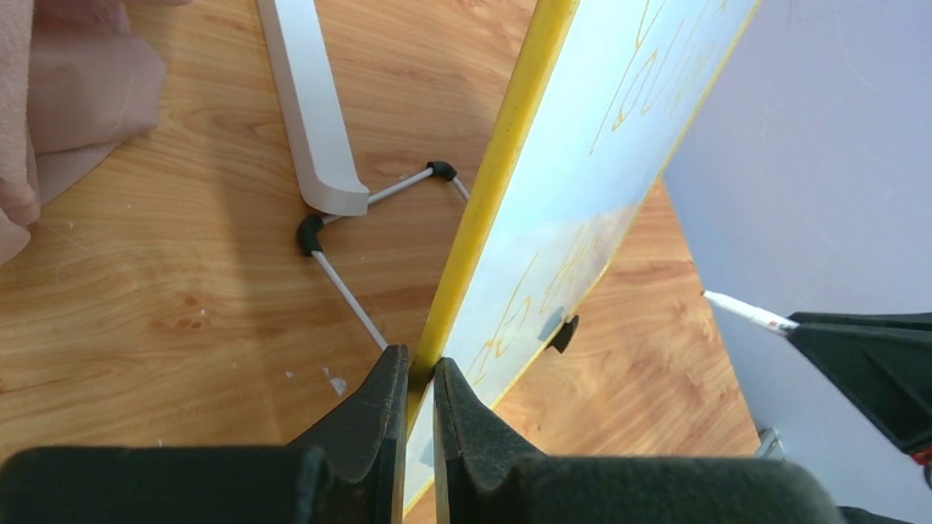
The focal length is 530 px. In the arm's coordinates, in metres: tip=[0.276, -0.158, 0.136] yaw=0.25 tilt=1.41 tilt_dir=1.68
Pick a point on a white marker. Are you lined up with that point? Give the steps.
White marker: at (765, 318)
Spot straight below the gripper: (238, 436)
Offset right in the picture ≈ 0.236 m
Offset up in the picture ≈ 0.083 m
Picture right, in the arm's axes = (cos(yaw), sin(yaw)) = (cos(0.25), sin(0.25)) = (0.969, 0.247)
Picture up, in the arm's axes = (-sin(yaw), cos(yaw)) = (-0.247, 0.969)
Move = offset right × picture right + offset up × picture up = 0.236 × (0.969, 0.247) + 0.083 × (-0.247, 0.969) = (0.208, 0.139) m
Target = tip + move = (0.276, -0.158) + (0.208, 0.139) = (0.484, -0.019) m
Length of the move = √(0.208² + 0.139²) = 0.250 m
Lined up (within 0.02 m)? 0.250 ≥ 0.02, so no
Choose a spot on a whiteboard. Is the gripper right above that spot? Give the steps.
Whiteboard: at (621, 60)
Spot straight below the gripper: (238, 436)
Offset right in the picture ≈ 0.002 m
Offset up in the picture ≈ 0.061 m
Picture right, in the arm's axes = (cos(yaw), sin(yaw)) = (cos(0.25), sin(0.25)) = (0.969, 0.247)
Picture up, in the arm's axes = (-sin(yaw), cos(yaw)) = (-0.247, 0.969)
Move = offset right × picture right + offset up × picture up = 0.002 × (0.969, 0.247) + 0.061 × (-0.247, 0.969) = (-0.013, 0.060) m
Target = tip + move = (0.276, -0.158) + (-0.013, 0.060) = (0.263, -0.098) m
Length of the move = √((-0.013)² + 0.060²) = 0.061 m
Lined up (within 0.02 m)? 0.061 ≥ 0.02, so no
